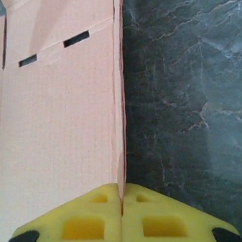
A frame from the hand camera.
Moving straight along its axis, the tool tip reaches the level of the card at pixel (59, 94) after 0.074 m.
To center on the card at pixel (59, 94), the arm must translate left.
